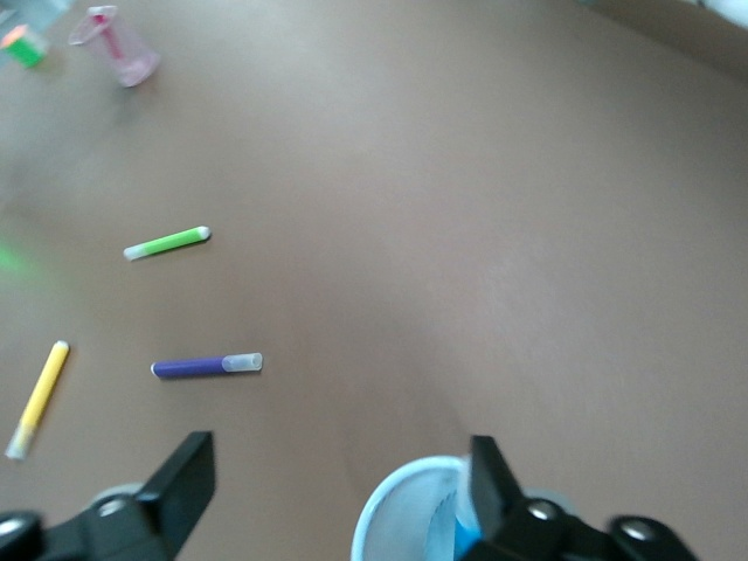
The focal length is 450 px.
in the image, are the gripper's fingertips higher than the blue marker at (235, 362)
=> no
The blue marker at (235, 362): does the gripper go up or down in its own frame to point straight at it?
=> down
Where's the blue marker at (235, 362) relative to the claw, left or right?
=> left
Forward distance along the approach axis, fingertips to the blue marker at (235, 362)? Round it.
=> ~24 centimetres
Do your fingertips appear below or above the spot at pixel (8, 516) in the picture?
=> above
